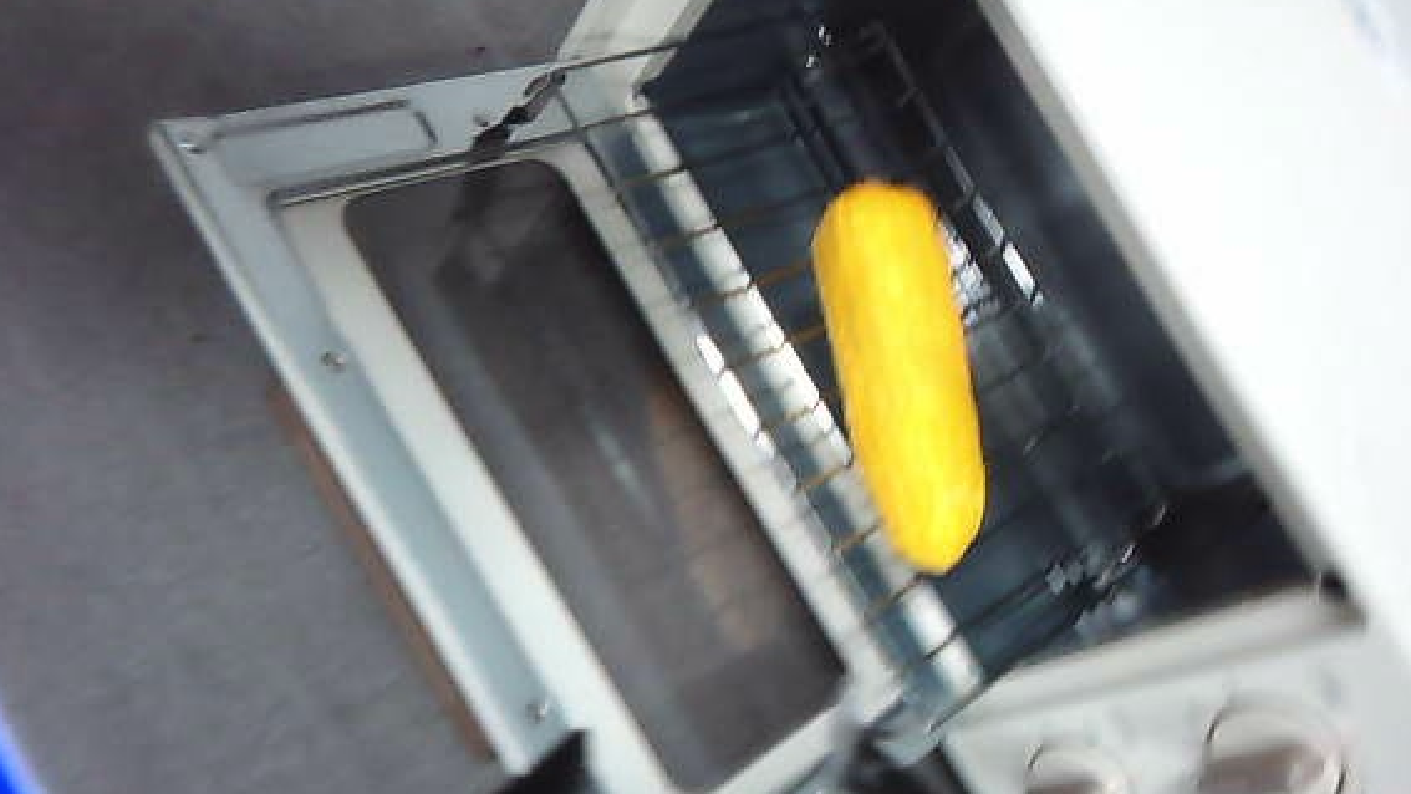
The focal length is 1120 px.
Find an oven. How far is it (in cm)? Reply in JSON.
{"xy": [523, 284], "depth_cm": 42.3}
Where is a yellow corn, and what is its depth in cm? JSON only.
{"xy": [884, 272], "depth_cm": 36.1}
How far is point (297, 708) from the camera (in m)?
0.336
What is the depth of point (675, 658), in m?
0.409
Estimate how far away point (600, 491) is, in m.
0.414
